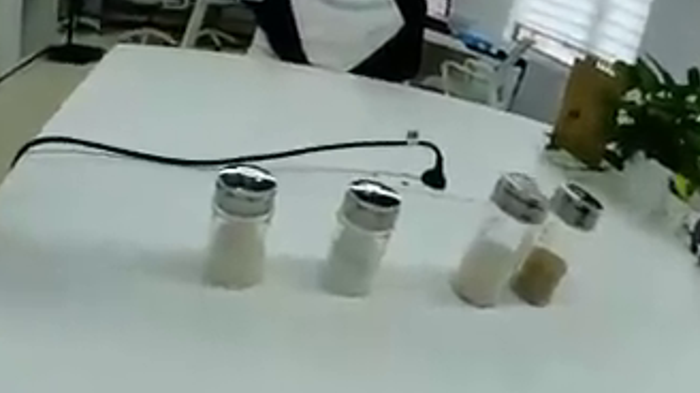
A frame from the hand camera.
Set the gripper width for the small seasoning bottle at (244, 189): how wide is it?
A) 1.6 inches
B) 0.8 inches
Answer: A
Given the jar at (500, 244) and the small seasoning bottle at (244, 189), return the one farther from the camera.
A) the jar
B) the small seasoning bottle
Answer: A
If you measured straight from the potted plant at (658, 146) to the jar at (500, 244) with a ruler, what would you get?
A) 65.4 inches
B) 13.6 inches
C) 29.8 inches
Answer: C
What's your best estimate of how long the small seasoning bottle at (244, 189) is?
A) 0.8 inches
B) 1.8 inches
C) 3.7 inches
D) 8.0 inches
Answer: C
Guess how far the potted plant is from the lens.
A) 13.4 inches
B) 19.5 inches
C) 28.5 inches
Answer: C
